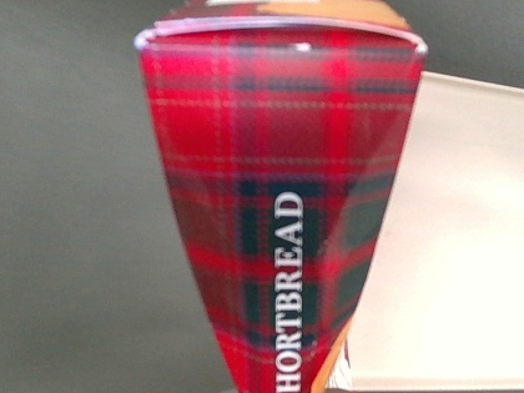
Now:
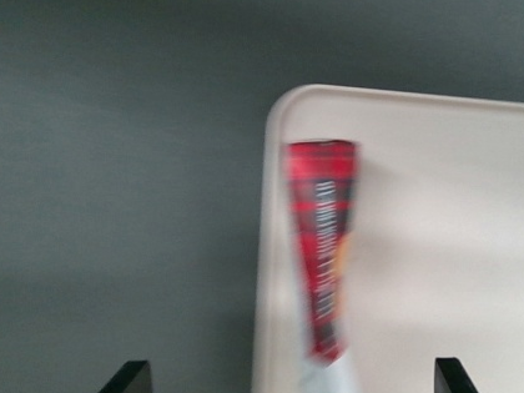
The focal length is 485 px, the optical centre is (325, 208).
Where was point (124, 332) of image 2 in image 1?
[168, 290]
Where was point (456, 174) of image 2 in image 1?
[490, 158]
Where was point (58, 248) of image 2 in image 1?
[108, 207]
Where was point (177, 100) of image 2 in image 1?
hidden
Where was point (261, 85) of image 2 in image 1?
hidden
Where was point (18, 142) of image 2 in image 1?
[72, 99]
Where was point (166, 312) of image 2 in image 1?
hidden
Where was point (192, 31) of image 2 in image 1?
out of view
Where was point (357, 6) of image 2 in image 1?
out of view
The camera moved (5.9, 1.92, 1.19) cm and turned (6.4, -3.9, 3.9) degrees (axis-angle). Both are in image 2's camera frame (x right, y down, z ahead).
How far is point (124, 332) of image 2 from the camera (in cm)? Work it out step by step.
Match in image 1: (168, 290)
Lens distortion: small
Corrected for the turn = (168, 290) rotated by (-6.4, 3.9, -3.9) degrees = (208, 354)
Parallax in x = 208 - 124 = 84 px
Pixels from centre = 208 - 325 = -117 px
Depth = (focal length * move right - pixels from centre * move ahead) / parallax = (485 * 5.9 - (-117) * 1.19) / 84 = (2861.5 - (-139.23)) / 84 = 3000.73 / 84 = 35.7 cm
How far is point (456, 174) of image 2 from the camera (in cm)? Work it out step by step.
Match in image 1: (490, 158)
Lens distortion: small
Corrected for the turn = (490, 158) rotated by (-6.4, 3.9, -3.9) degrees = (524, 199)
Parallax in x = 524 - 456 = 68 px
Pixels from centre = 524 - 325 = 199 px
Depth = (focal length * move right - pixels from centre * move ahead) / parallax = (485 * 5.9 - 199 * 1.19) / 68 = (2861.5 - 236.81) / 68 = 2624.69 / 68 = 38.6 cm
